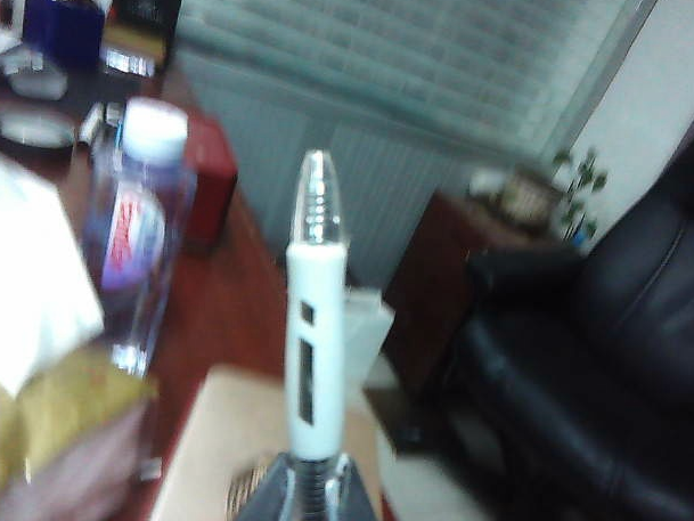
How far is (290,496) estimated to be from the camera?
87 mm

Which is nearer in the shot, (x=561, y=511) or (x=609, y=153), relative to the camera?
(x=561, y=511)

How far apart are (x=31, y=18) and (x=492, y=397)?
106.7 centimetres

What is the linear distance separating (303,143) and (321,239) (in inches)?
51.57

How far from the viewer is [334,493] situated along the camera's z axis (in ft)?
0.281

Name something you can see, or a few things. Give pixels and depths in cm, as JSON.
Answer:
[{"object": "pen", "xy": [315, 311], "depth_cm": 8.7}]

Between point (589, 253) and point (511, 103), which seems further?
point (511, 103)

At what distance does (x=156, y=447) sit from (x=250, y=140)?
108.6cm

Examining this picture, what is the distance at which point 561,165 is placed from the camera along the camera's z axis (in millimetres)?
1571

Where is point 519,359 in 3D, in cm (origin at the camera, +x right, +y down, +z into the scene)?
(35.6, 20.6, 106.2)

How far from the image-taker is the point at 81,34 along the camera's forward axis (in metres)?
0.880

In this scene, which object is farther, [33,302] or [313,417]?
[33,302]

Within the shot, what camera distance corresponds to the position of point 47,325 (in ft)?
0.733

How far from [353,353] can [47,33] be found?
1078 mm

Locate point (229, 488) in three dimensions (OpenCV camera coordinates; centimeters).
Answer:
(-4.6, 8.9, 20.3)

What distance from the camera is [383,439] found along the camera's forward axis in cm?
143.3

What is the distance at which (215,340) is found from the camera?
1.391 feet

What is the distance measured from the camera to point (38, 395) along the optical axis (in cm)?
21.2
